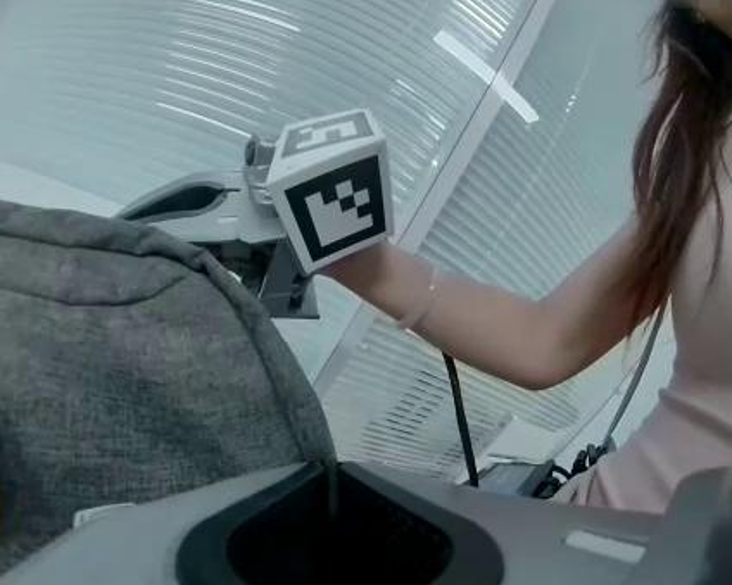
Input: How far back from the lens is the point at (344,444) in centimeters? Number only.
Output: 59.1
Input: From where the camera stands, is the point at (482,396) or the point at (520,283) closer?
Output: point at (520,283)
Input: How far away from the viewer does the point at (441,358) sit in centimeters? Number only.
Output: 56.5
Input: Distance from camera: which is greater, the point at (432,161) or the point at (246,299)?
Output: point at (432,161)
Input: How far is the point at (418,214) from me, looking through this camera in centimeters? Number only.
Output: 43.6
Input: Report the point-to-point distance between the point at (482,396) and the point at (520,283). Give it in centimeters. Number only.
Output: 31.3
